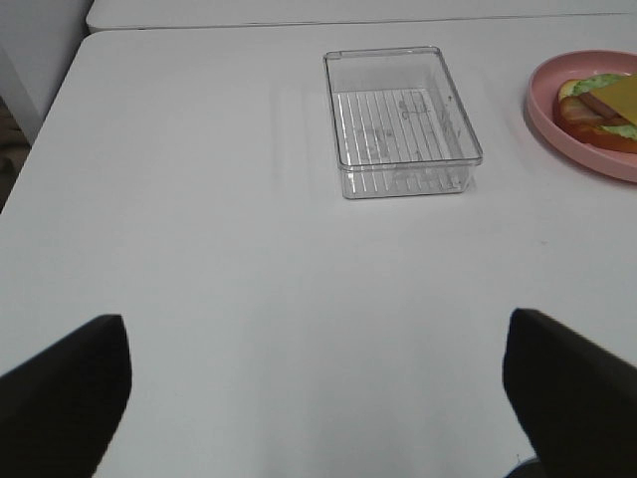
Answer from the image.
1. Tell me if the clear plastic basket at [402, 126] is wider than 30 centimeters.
no
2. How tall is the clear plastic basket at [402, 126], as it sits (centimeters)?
around 4.3 centimeters
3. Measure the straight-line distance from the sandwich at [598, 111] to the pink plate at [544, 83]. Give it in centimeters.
around 9.2 centimeters
